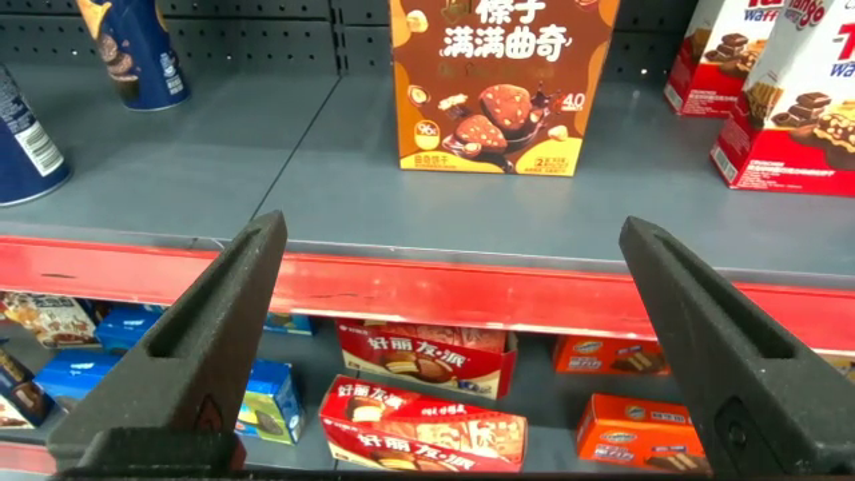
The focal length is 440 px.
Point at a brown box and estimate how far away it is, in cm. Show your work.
Pixel: (505, 87)
Edge pixels: (396, 88), (595, 88)
Apparent size = 595 - 396 = 199 px
Physical size ≈ 13.2 cm
Distance from the camera = focal length × physical size / apparent size = 440 × 13.2 / 199 = 29.2 cm
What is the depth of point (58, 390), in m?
0.520
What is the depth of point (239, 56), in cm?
49.0
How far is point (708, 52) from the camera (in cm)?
37.9
